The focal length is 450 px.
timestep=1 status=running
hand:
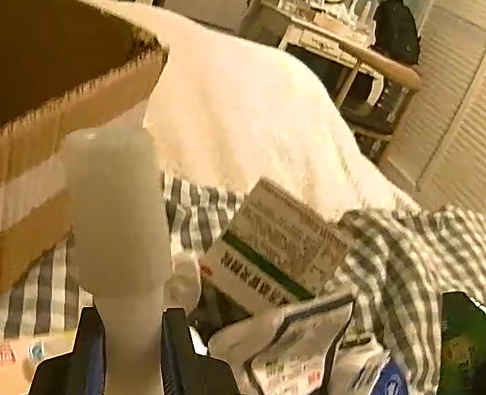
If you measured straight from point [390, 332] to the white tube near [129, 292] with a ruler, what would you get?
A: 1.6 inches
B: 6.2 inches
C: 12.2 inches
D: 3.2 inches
C: 12.2 inches
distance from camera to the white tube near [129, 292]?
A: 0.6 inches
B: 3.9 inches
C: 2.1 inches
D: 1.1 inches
B: 3.9 inches
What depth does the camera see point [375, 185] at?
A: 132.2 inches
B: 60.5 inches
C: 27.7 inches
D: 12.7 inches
C: 27.7 inches
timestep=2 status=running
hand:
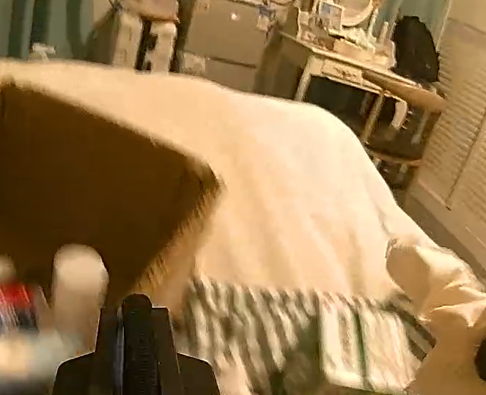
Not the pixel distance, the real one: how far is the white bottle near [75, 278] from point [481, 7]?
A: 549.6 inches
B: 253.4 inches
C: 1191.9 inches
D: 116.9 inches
D: 116.9 inches
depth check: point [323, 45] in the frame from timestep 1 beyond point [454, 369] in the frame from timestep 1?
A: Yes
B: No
A: Yes
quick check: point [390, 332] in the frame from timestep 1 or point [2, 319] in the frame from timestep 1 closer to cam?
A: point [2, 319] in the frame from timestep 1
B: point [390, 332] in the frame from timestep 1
A: point [2, 319] in the frame from timestep 1
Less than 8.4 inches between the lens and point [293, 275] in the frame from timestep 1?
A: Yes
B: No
B: No
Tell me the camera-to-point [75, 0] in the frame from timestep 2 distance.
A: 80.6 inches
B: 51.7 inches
A: 80.6 inches
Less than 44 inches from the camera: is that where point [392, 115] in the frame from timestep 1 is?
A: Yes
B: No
B: No
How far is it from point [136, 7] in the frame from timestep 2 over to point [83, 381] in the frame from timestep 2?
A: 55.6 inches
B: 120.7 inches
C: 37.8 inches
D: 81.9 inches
D: 81.9 inches
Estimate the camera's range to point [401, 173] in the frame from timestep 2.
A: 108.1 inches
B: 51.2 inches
A: 108.1 inches
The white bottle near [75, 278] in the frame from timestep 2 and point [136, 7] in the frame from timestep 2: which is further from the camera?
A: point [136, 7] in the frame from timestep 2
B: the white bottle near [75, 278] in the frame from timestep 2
A: point [136, 7] in the frame from timestep 2
